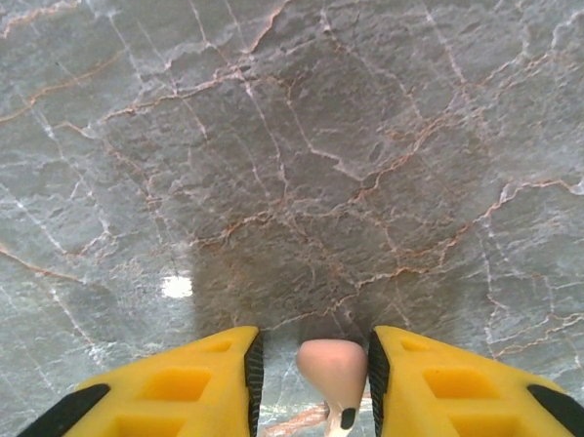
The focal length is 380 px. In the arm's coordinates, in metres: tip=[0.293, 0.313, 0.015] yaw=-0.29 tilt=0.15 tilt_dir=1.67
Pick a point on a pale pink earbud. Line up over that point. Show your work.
Pale pink earbud: pixel (333, 364)
Going straight down, the gripper lands at: (317, 343)
Offset right in the image ≈ 0.004 m
Offset up in the image ≈ 0.000 m
Image right, in the arm's axes = (cos(yaw), sin(yaw)) = (cos(-0.29), sin(-0.29)) = (0.958, -0.286)
Image up, in the arm's axes = (-sin(yaw), cos(yaw)) = (0.286, 0.958)
Move = offset right × image right + offset up × image up = 0.004 × (0.958, -0.286) + 0.000 × (0.286, 0.958) = (0.004, -0.001) m
New position = tip + move = (0.293, 0.313) + (0.004, -0.001) = (0.297, 0.312) m
Length of the move = √(0.004² + (-0.001)²) = 0.004 m
Already lined up (within 0.02 m)? 0.004 < 0.02, so yes
